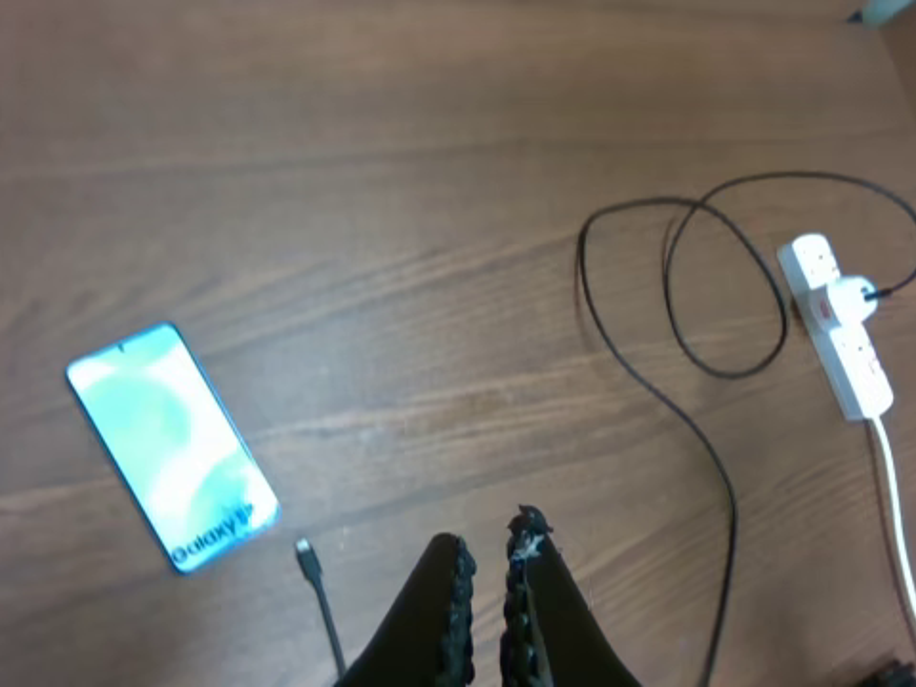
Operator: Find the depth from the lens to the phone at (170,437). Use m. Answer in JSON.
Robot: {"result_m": 0.41}
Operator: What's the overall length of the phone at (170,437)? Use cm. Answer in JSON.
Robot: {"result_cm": 16}
